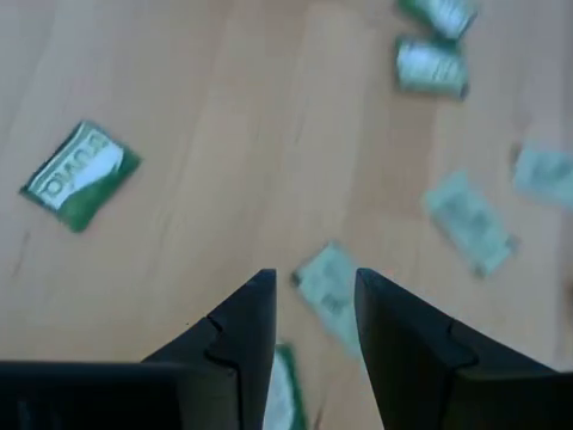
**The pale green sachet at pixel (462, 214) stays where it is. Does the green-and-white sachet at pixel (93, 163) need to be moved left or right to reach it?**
right

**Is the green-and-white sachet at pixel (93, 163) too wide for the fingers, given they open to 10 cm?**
no

